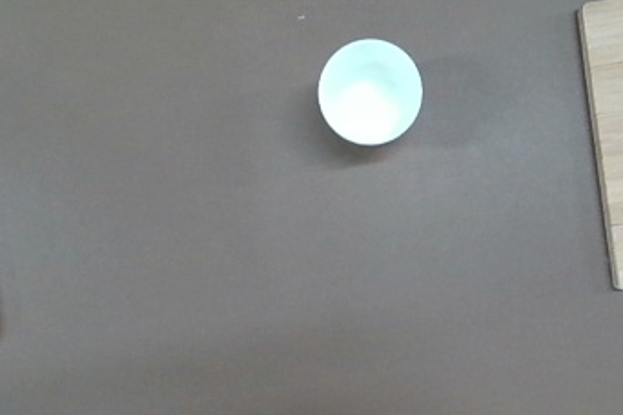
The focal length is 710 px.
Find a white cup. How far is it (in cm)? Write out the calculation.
Location: (368, 82)
Endpoints: (370, 39), (370, 144)
Size in pixels = 144 - 39 = 105 px
Real size ~ 7.7 cm
Depth = focal length * real size / size in pixels = 710 * 7.7 / 105 = 52.1 cm
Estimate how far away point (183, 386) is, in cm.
62.5
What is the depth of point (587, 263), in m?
0.603
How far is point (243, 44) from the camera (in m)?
0.595
